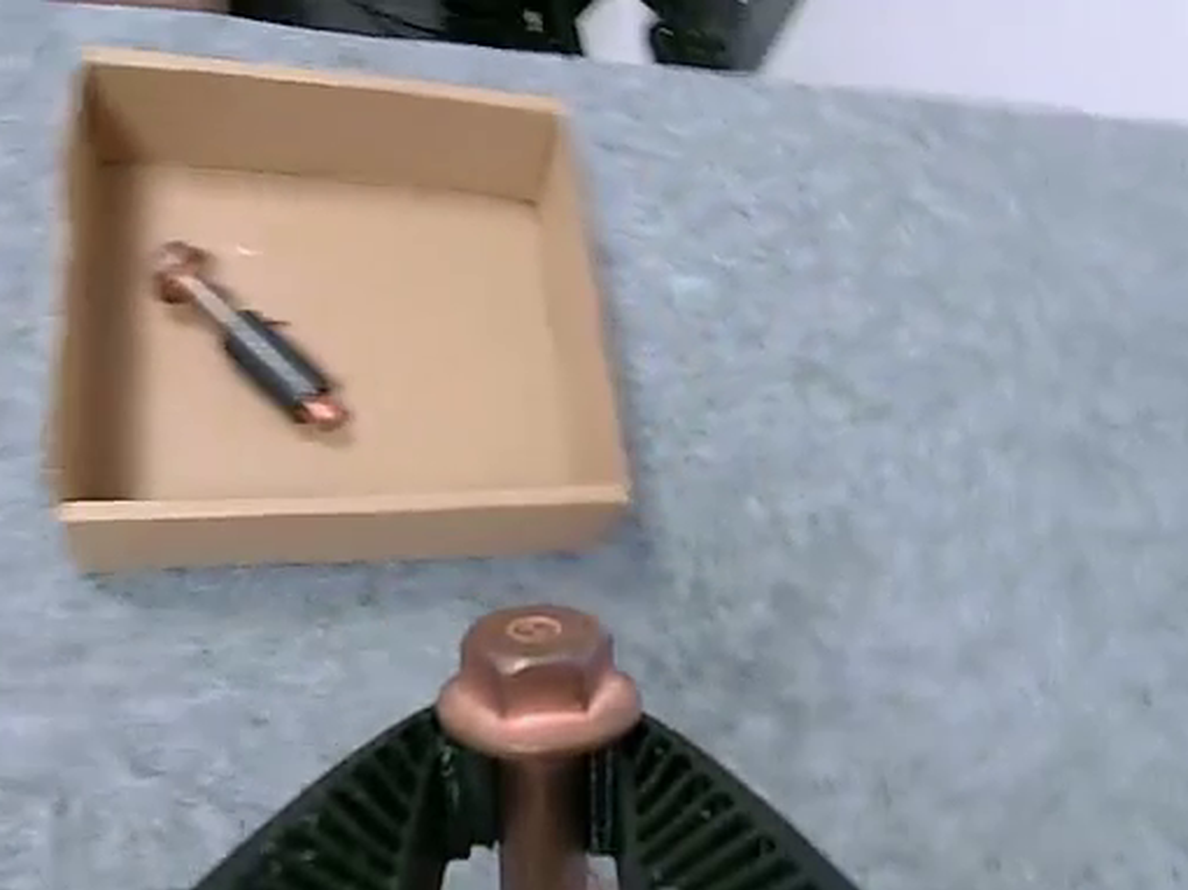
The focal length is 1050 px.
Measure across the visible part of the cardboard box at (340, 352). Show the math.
Actual size ~ 15.8 cm
Edges: (340, 75), (340, 560)
Apparent size = 560 - 75 = 485 px
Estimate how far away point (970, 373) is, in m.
0.427
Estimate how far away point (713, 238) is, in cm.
43.0
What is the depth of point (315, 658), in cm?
31.8
